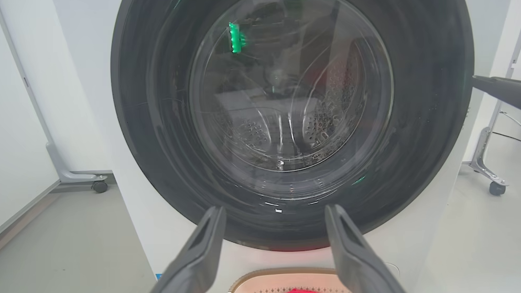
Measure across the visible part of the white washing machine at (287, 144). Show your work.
True span ≈ 56.1 cm
Edge pixels: (107, 144), (465, 144)
Apparent span = 465 - 107 = 358 px
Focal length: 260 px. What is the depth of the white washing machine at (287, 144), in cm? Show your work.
Distance from the camera = focal length × true span / apparent span = 260 × 56.1 / 358 = 40.7 cm
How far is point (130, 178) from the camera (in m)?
0.421
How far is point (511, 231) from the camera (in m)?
0.790
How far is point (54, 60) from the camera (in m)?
0.827
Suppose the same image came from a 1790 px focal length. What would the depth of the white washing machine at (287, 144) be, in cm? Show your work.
Distance from the camera = focal length × true span / apparent span = 1790 × 56.1 / 358 = 280.5 cm
